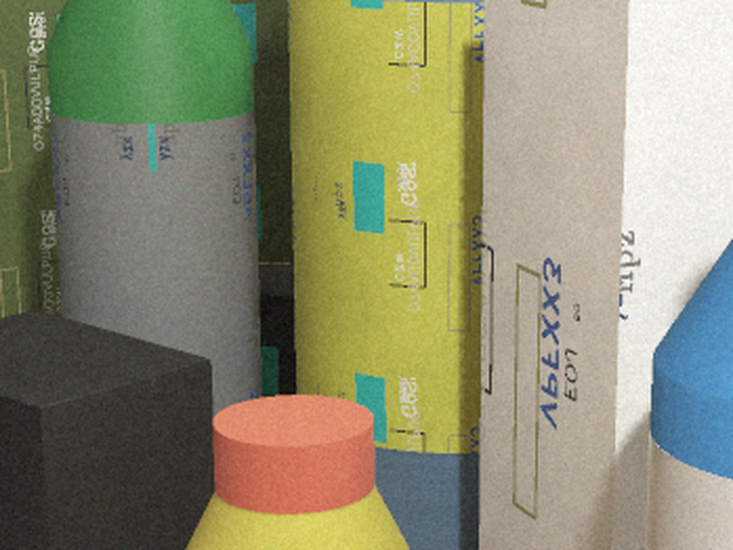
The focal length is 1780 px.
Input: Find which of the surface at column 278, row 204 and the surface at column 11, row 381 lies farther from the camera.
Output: surface at column 278, row 204
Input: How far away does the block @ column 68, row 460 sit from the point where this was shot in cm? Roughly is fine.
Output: 45
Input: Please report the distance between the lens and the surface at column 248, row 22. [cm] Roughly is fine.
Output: 69
